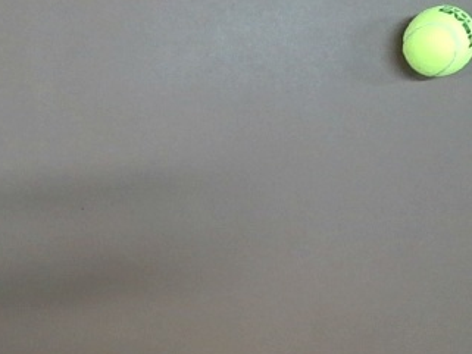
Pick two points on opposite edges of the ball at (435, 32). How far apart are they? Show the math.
True span: about 6.6 cm
Endpoints: (424, 10), (455, 72)
Span in the image = sqrt((455 - 424)^2 + (72 - 10)^2) = 69 px
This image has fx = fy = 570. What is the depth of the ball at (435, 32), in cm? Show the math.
Depth = focal length * true span / span in the image = 570 * 6.6 / 69 = 54.5 cm
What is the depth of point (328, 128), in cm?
60.3
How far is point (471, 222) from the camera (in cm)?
62.0
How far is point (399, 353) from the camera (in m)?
0.653
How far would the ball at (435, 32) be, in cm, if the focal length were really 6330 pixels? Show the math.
Depth = focal length * true span / span in the image = 6330 * 6.6 / 69 = 605.5 cm
